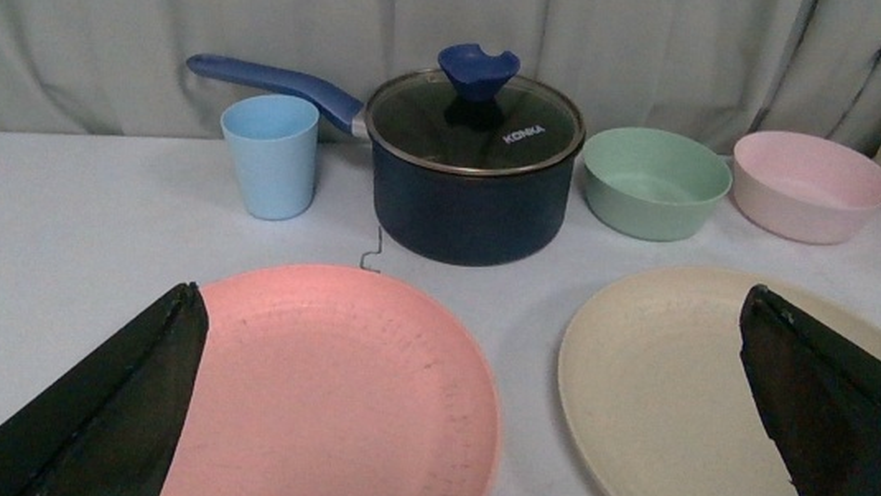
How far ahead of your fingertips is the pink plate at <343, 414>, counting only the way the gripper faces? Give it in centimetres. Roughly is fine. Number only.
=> 17
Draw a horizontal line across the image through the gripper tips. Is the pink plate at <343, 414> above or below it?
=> Below
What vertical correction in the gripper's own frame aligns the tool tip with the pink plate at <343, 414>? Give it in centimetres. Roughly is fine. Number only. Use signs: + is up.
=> -25
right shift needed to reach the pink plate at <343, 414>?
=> Nope
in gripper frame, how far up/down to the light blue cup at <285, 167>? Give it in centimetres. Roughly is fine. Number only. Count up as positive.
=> -20
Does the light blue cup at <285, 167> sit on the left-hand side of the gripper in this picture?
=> Yep
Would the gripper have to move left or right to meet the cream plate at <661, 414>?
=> right
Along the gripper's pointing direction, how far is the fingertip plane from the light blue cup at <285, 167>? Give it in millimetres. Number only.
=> 358
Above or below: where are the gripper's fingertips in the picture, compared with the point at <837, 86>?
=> Below
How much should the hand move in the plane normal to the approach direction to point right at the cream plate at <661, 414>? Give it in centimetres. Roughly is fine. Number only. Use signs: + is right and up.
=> [14, -25]
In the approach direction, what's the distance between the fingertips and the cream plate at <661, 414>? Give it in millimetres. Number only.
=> 174
